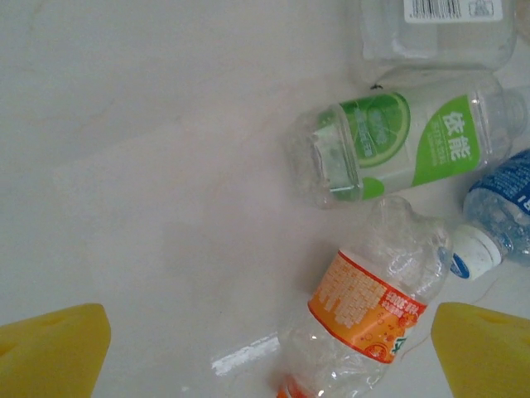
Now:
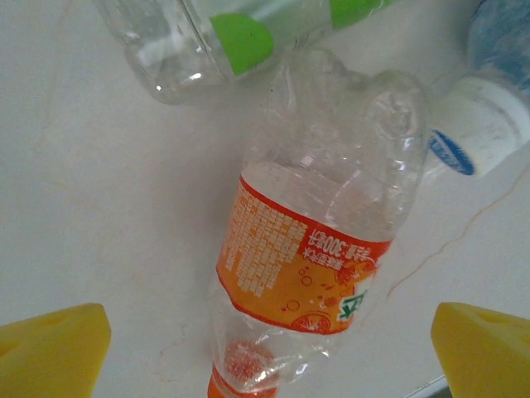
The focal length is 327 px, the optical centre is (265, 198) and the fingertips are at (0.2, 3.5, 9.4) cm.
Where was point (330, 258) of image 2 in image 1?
[396, 309]
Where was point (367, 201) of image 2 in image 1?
[420, 280]
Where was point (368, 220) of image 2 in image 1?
[420, 291]
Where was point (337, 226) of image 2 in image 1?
[402, 291]
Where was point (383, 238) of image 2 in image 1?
[424, 302]
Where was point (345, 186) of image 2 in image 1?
[410, 270]
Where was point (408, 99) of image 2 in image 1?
[446, 233]
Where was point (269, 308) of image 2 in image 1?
[354, 336]
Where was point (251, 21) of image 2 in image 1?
[377, 180]
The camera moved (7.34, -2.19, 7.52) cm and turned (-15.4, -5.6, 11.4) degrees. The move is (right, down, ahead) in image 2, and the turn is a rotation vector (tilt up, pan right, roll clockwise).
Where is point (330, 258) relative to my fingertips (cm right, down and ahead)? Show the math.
In image 1: (396, 309)
Lens distortion: small
Corrected for the turn = (396, 309) rotated by (15.4, 5.6, -11.4) degrees = (439, 190)
Parallax in x = 439 - 330 = 109 px
Pixels from centre = 439 - 265 = 174 px
Depth = (focal length × move right - pixels from centre × move ahead) / parallax = (327 × 7.34 - 174 × 7.52) / 109 = (2400.18 - 1308.48) / 109 = 1091.7 / 109 = 10.0 cm
Right of the camera = (x - centre x) × depth / focal length = (330 - 265) × 10.0 / 327 = 2.0 cm
Down from the camera = (y - centre y) × depth / focal length = (258 - 198) × 10.0 / 327 = 1.8 cm
From the fingertips = (right, down, depth) - fingertips = (2.0, 1.8, 10.0) - (0.2, 3.5, 9.4) = (1.8, -1.7, 0.6) cm
Between the fingers? maybe
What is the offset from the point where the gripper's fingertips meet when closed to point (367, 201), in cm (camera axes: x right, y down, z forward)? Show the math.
In image 1: (420, 280)
Lens distortion: small
Corrected for the turn = (420, 280) rotated by (15.4, 5.6, -11.4) degrees = (463, 157)
Parallax in x = 463 - 367 = 96 px
Pixels from centre = 463 - 265 = 198 px
Depth = (focal length × move right - pixels from centre × move ahead) / parallax = (327 × 7.34 - 198 × 7.52) / 96 = (2400.18 - 1488.96) / 96 = 911.22 / 96 = 9.5 cm
Right of the camera = (x - centre x) × depth / focal length = (367 - 265) × 9.5 / 327 = 3.0 cm
Down from the camera = (y - centre y) × depth / focal length = (201 - 198) × 9.5 / 327 = 0.1 cm
From the fingertips = (right, down, depth) - fingertips = (3.0, 0.1, 9.5) - (0.2, 3.5, 9.4) = (2.8, -3.4, 0.1) cm
Between the fingers? no
